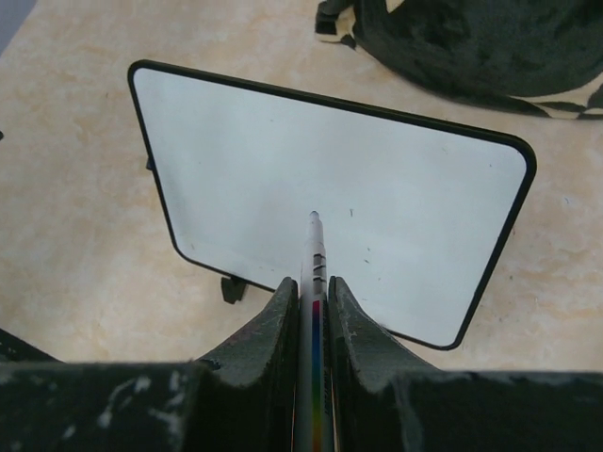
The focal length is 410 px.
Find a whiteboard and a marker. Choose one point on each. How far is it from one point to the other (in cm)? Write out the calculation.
Whiteboard: pixel (269, 153), depth ≈ 30.2 cm
Marker: pixel (314, 383), depth ≈ 9.7 cm
Difference across the image ≈ 10.1 cm
Depth difference = 30.2 − 9.7 = 20.5 cm
Straight-line distance = √(difference across the image² + depth difference²) = √(10.1² + 20.5²) = 22.9 cm
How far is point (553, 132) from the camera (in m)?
0.437
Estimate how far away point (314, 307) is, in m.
0.116
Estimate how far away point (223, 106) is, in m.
0.292
